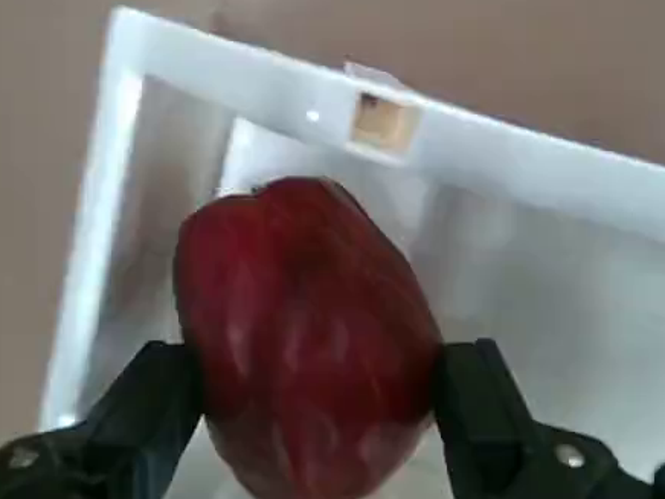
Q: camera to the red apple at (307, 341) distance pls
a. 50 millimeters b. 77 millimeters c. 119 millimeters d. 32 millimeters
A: c.
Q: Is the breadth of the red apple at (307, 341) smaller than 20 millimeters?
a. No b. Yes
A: a.
